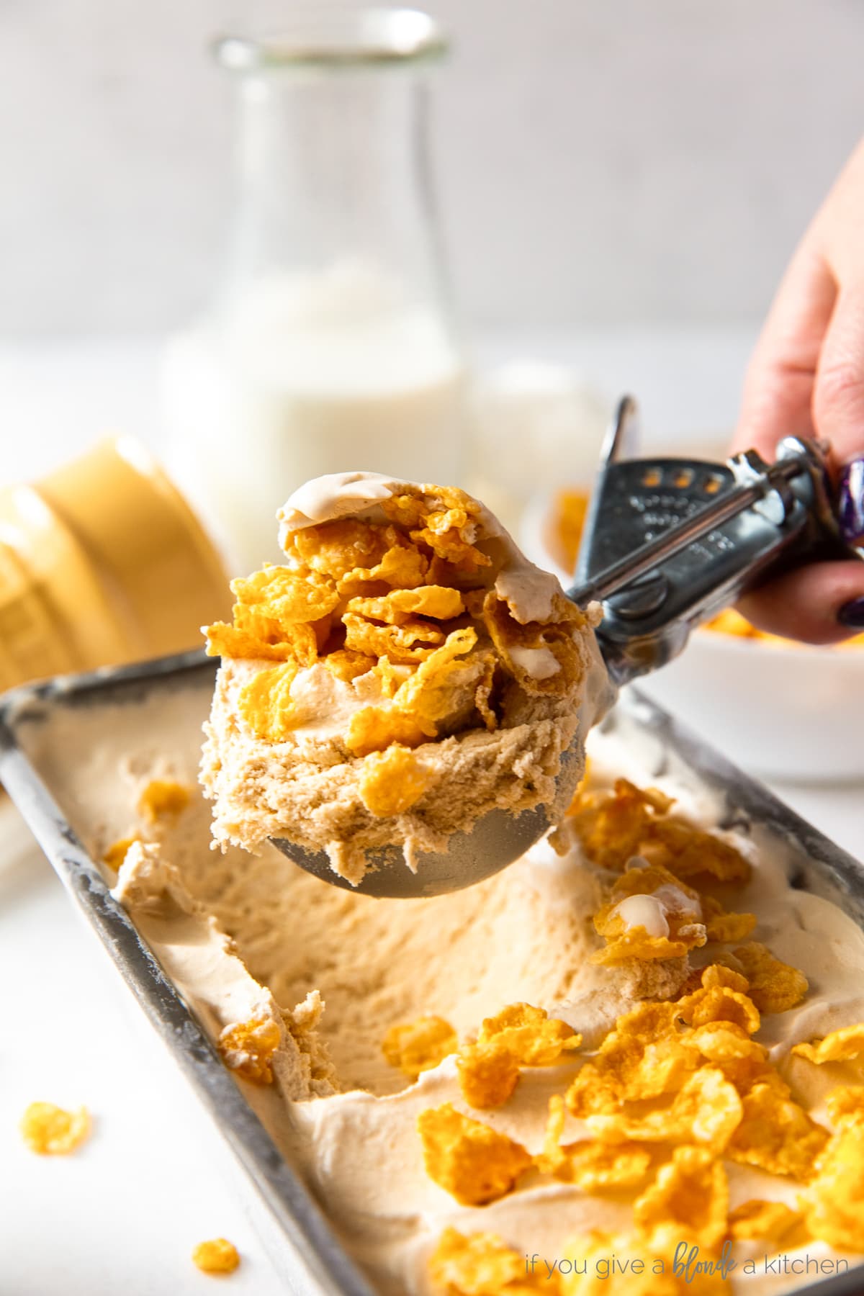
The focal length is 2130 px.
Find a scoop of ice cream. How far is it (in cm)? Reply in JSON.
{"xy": [393, 675], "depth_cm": 35.7}
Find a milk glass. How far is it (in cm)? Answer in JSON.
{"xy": [322, 280], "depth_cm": 59.1}
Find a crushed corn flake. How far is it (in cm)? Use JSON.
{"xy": [469, 1156], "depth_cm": 33.1}
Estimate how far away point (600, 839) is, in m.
0.400
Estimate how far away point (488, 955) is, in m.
0.400
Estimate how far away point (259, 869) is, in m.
0.416
